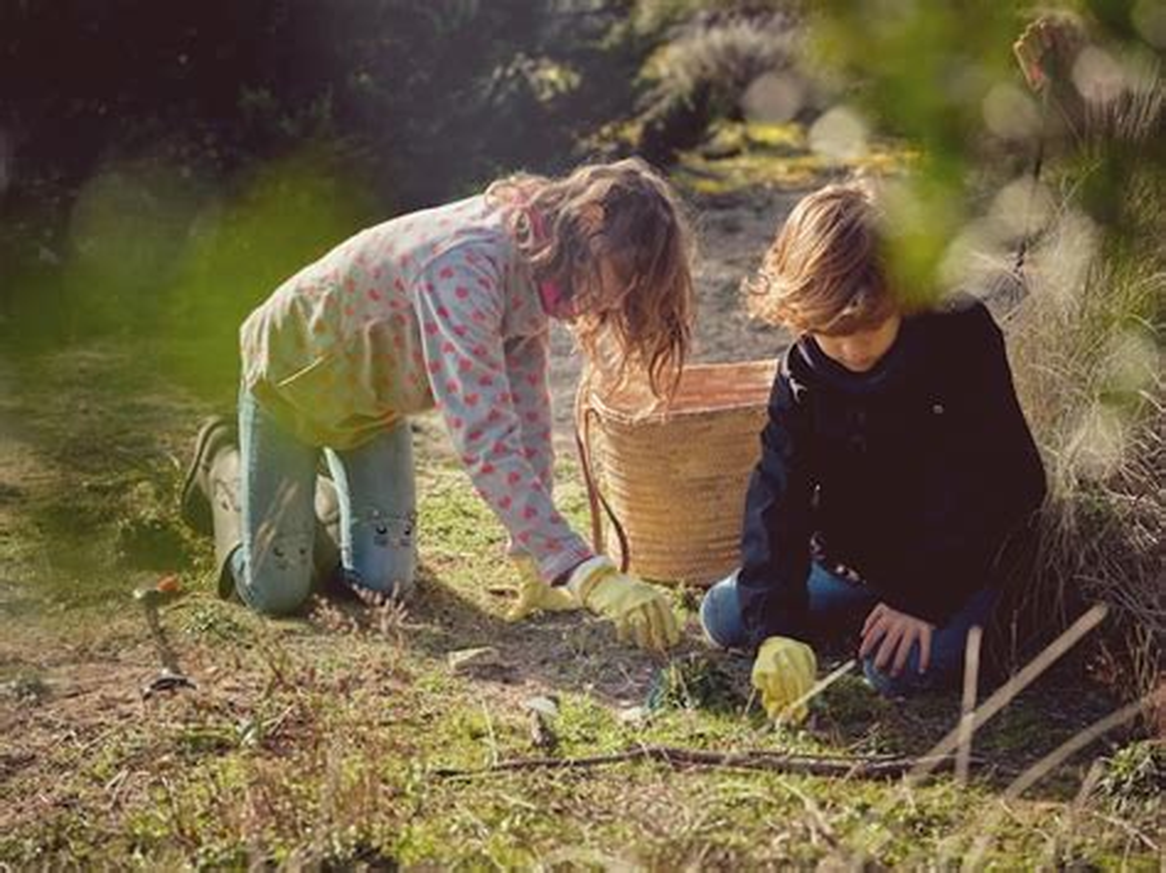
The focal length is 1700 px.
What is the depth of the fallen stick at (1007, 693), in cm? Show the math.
Opposite edges: (912, 784), (1101, 602)
Physical size: about 41.8 cm
Size in pixels = sqrt((1101 - 912)^2 + (784 - 602)^2) = 262 px
Distance = focal length * physical size / size in pixels = 1700 * 41.8 / 262 = 271.2 cm
